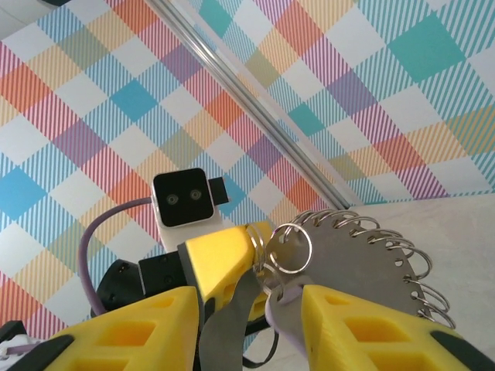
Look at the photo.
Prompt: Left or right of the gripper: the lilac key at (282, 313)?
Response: right

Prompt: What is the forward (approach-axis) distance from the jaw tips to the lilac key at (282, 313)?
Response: ~26 millimeters

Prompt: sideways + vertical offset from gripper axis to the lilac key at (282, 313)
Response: right 15 millimeters; down 35 millimeters

